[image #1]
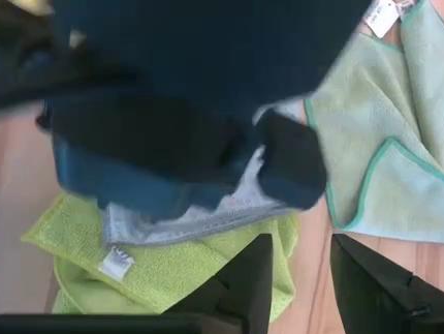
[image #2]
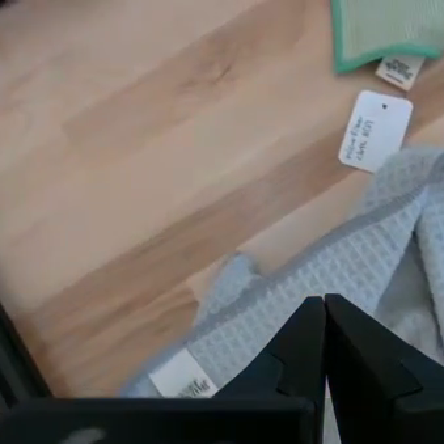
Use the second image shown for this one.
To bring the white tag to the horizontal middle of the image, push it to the left.
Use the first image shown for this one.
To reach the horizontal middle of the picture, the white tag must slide right.
